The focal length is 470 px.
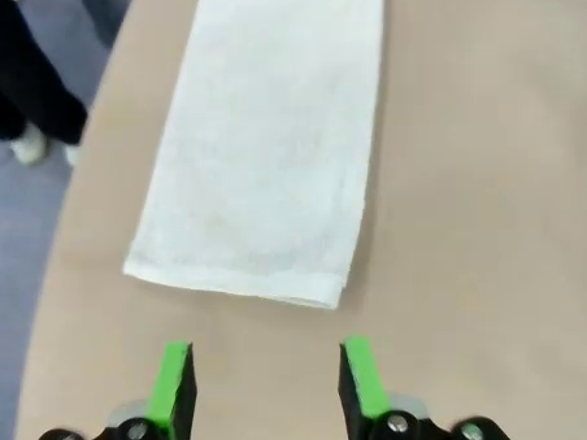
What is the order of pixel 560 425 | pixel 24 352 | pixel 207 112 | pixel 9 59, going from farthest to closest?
1. pixel 24 352
2. pixel 9 59
3. pixel 207 112
4. pixel 560 425

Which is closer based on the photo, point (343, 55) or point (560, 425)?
point (560, 425)

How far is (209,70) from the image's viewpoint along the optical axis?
43.1 cm

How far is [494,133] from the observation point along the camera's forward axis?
0.397m

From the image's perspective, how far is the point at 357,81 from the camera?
416 millimetres

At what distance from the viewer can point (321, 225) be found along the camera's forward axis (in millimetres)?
385

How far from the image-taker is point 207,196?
15.73 inches

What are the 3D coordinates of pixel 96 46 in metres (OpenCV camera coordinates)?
(-0.712, -0.646, 1.545)

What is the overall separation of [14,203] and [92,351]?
4.209 ft

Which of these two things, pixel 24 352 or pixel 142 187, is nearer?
pixel 142 187

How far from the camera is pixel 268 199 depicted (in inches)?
15.53

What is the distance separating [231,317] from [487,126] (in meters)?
0.280

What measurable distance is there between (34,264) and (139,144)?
115.7 cm

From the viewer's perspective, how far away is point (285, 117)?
1.352 ft

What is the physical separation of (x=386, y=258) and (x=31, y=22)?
1.904 metres

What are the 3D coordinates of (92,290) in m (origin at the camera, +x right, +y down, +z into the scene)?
(-0.177, 0.061, 0.387)

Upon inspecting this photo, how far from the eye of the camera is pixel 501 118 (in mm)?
400

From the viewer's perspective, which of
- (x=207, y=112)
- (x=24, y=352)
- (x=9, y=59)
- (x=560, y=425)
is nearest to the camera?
(x=560, y=425)

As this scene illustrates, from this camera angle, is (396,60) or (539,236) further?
(396,60)

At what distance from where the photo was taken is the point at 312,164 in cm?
39.9

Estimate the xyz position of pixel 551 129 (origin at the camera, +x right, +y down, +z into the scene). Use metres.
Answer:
(0.243, -0.087, 0.394)

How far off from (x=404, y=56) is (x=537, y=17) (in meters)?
0.167

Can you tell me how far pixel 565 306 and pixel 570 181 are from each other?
115 mm
